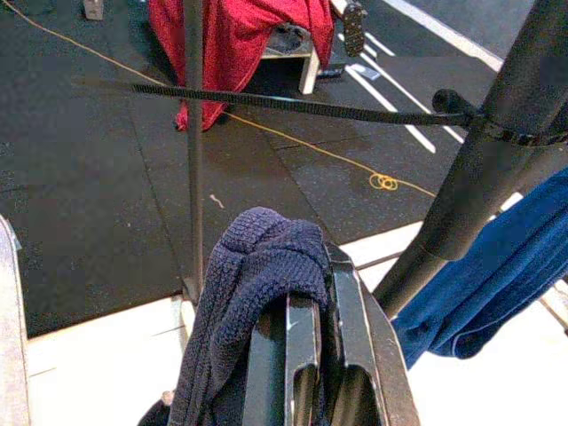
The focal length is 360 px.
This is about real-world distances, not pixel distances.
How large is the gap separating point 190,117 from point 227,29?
817 mm

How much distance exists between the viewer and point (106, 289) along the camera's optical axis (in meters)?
0.897

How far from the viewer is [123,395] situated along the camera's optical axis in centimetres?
76.7

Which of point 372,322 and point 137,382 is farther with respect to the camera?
point 137,382

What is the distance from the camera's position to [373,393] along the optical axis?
61mm

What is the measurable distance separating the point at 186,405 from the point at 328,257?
67 millimetres

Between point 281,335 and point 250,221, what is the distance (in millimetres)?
48

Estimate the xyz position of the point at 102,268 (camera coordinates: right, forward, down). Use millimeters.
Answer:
(-481, 929, 141)

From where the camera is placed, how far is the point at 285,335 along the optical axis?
0.068 m

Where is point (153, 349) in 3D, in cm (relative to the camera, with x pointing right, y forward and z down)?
(-31.5, 83.7, 31.5)

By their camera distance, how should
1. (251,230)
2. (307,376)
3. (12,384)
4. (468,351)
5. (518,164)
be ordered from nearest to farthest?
(307,376)
(251,230)
(518,164)
(12,384)
(468,351)

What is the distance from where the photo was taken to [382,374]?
65 millimetres

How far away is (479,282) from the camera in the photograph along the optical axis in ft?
1.810

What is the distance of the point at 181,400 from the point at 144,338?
2.730ft

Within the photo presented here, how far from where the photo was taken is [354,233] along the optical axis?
1.165 m

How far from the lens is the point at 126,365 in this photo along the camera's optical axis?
0.806 m

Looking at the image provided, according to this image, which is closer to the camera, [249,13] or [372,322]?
[372,322]

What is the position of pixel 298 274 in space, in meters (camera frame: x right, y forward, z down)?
(0.002, 0.075, 0.013)

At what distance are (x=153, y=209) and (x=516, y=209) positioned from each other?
3.035ft

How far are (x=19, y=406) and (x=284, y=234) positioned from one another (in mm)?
503

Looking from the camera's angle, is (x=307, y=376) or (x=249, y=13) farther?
(x=249, y=13)

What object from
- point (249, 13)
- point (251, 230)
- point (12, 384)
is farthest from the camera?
point (249, 13)

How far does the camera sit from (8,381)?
430mm
